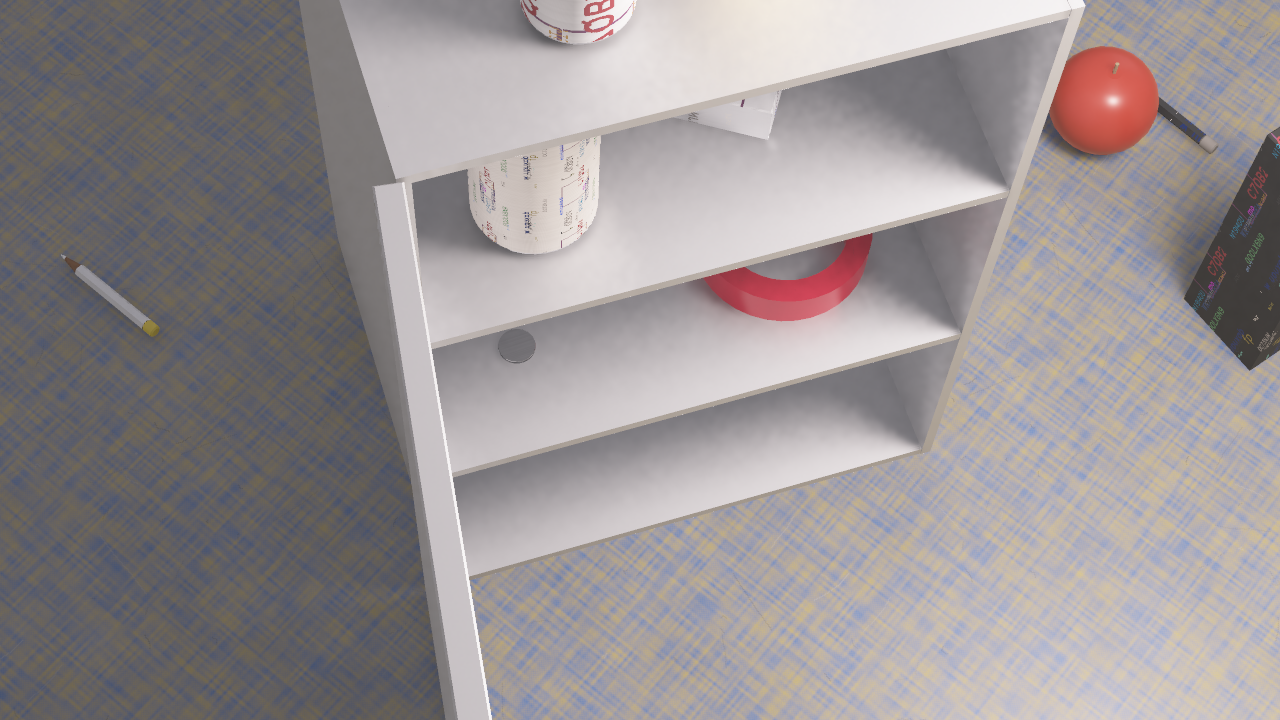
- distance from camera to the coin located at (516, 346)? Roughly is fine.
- 1.3 m
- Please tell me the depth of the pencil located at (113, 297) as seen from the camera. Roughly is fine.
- 1.5 m
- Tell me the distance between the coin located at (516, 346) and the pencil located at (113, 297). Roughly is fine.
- 0.3 m
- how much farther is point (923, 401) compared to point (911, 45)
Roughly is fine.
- 0.4 m
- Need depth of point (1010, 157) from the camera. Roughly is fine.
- 1.2 m
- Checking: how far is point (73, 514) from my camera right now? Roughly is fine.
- 1.5 m
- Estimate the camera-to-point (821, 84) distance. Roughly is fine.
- 1.2 m
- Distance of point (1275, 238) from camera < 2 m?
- yes
